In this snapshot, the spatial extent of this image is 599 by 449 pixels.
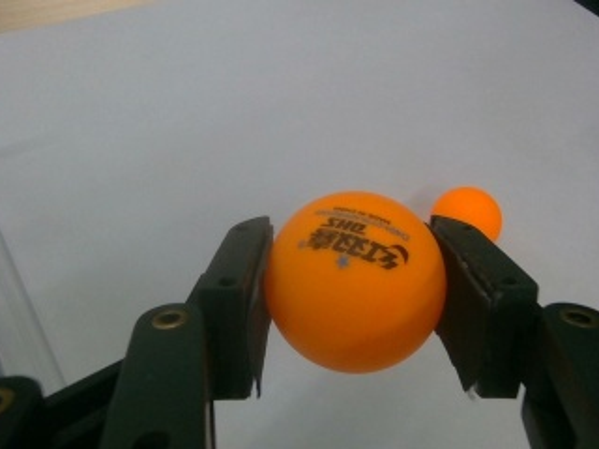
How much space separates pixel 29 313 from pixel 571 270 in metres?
0.302

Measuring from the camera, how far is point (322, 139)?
274mm

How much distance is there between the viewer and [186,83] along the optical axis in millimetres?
281

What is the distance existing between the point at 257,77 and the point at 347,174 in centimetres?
10.4

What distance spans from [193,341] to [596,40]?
518 mm

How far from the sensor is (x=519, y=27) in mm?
398

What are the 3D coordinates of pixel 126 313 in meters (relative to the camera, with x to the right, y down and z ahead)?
(-0.082, 0.042, 0.193)

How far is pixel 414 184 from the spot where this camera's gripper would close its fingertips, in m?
0.169

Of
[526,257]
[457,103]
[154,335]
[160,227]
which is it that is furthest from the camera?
[457,103]

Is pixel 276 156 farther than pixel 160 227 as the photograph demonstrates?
Yes

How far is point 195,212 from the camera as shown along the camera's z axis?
229mm

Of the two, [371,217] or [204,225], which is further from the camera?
[204,225]

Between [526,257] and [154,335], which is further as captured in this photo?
[526,257]

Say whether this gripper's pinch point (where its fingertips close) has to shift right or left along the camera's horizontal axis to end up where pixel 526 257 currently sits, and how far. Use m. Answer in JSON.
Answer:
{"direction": "right", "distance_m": 0.129}

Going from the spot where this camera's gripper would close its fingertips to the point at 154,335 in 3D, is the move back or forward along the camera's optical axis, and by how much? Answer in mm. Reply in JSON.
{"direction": "back", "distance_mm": 45}

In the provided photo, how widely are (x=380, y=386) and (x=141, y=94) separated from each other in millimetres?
231

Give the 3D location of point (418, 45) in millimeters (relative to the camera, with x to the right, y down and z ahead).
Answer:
(105, -157, 352)

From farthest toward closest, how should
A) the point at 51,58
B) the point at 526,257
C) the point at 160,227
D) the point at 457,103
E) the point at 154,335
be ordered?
1. the point at 457,103
2. the point at 51,58
3. the point at 526,257
4. the point at 160,227
5. the point at 154,335

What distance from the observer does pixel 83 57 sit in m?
0.279

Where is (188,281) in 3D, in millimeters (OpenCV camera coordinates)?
(-56, 29, 206)

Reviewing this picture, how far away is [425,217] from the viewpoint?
252 mm

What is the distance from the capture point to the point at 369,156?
0.273 meters

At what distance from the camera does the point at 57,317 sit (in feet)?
0.615

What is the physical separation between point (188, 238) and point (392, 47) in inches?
9.67

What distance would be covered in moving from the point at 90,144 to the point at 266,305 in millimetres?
204

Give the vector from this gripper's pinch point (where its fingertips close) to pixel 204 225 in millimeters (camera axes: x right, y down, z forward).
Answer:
(-65, -6, 113)

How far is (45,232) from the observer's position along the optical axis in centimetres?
20.8
